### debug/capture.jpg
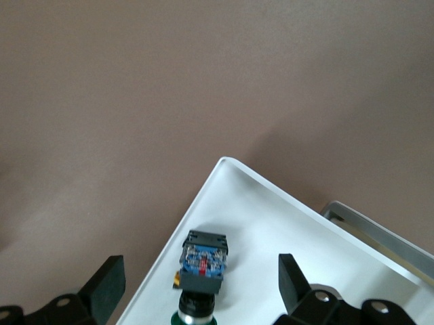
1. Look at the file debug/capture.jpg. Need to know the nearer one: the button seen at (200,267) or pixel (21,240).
button seen at (200,267)
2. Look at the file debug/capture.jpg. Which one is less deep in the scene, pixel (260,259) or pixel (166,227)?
pixel (260,259)
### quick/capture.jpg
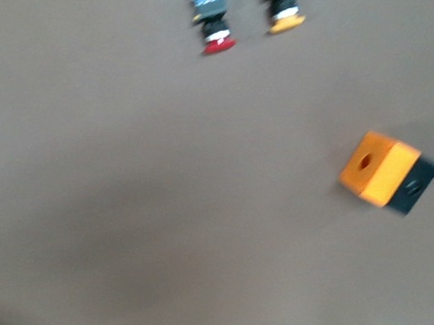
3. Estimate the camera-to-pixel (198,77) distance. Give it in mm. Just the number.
504
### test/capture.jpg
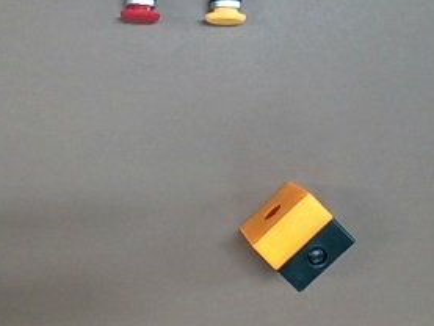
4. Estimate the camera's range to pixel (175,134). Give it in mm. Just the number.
619
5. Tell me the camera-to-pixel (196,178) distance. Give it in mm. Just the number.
628
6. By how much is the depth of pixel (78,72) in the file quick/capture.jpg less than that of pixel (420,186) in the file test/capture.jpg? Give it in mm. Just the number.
170
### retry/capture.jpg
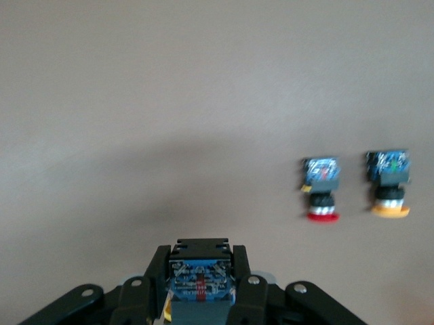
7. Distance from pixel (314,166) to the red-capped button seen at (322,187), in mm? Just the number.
26
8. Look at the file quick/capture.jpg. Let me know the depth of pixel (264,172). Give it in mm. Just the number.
543
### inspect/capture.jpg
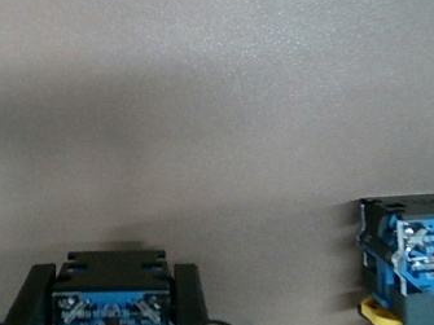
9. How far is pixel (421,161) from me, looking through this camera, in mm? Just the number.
187
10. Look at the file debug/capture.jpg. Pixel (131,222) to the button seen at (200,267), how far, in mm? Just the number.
138
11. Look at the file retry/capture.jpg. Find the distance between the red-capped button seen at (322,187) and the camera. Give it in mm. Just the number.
301
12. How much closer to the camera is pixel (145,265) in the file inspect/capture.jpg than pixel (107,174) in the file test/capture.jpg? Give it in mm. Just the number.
457
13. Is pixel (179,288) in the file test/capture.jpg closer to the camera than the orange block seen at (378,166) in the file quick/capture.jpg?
Nope
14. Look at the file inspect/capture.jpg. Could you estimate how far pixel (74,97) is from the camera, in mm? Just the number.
168
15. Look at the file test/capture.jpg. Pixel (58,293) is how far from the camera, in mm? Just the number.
624
